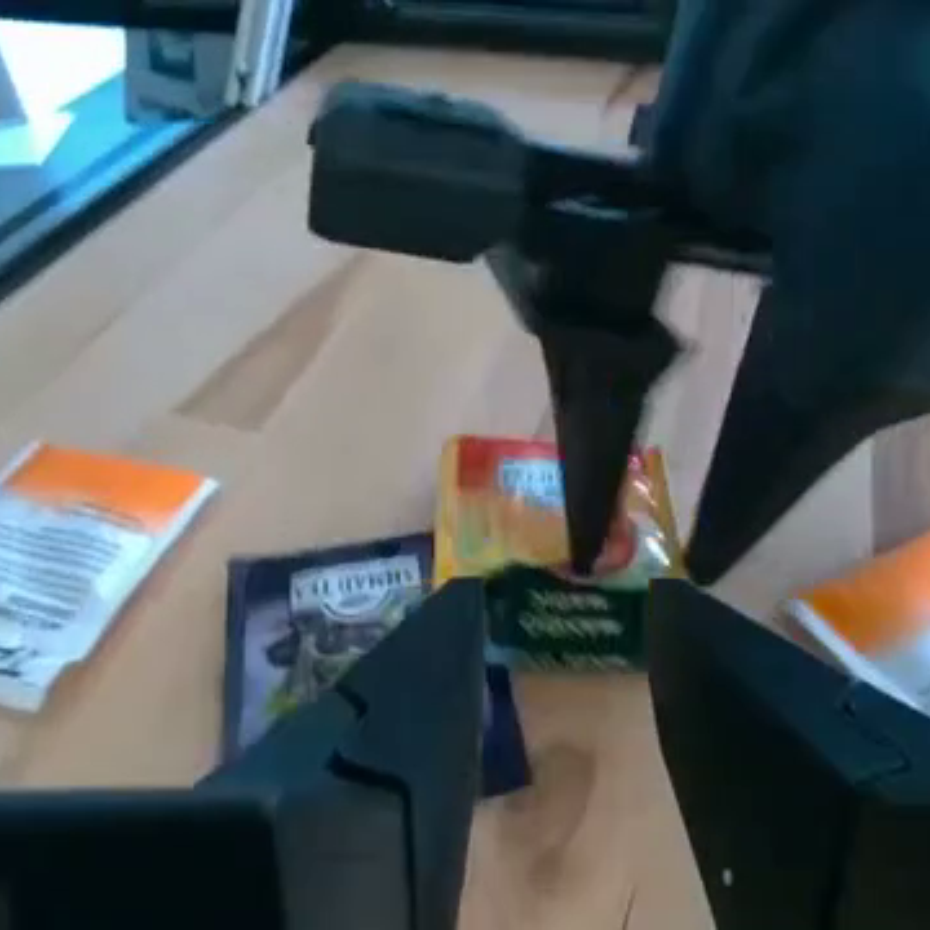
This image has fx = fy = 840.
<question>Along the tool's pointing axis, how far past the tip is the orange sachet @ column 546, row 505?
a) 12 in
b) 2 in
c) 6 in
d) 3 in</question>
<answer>d</answer>
